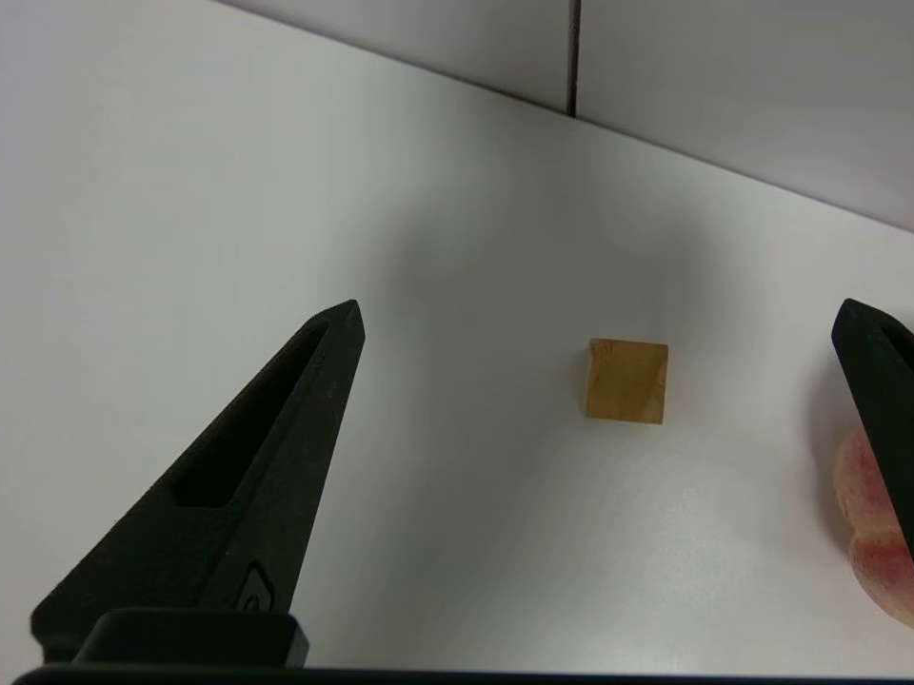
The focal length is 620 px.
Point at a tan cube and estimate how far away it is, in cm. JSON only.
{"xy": [626, 380], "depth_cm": 19.9}
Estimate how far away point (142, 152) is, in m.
0.243
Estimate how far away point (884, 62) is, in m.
0.156
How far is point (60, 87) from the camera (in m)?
0.247
